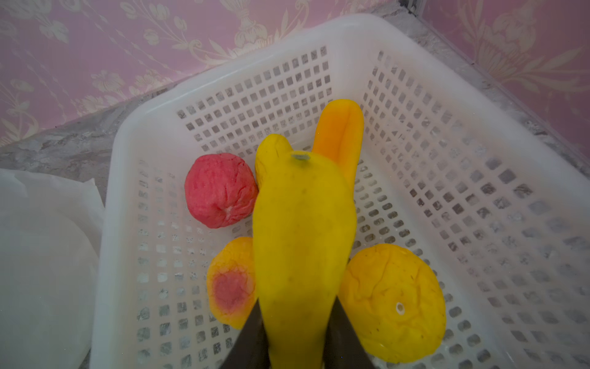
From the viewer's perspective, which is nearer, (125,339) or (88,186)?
(125,339)

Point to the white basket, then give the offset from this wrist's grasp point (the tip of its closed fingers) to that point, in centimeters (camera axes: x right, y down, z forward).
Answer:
(478, 160), offset (12.6, -6.2, 4.8)

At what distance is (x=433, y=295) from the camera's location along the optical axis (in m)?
0.123

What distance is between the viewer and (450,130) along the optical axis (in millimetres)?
154

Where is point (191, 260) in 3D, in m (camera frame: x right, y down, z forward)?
(-0.091, 0.065, 0.178)

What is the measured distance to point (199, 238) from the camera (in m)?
0.200

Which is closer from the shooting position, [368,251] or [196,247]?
[368,251]

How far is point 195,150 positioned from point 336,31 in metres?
0.186

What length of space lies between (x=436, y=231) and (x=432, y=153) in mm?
68

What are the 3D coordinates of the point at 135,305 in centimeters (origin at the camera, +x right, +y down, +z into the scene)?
(-9.7, 7.1, 12.4)

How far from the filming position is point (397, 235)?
0.206 meters

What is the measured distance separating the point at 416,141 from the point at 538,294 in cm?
12.2

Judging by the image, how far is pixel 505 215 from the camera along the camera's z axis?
0.448 feet

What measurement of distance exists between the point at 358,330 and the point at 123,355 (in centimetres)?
13.0

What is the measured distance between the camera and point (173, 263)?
161 millimetres

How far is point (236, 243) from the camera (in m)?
0.164

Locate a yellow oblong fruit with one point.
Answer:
[303,239]

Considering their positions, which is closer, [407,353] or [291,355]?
[291,355]

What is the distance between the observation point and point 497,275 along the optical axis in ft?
0.500
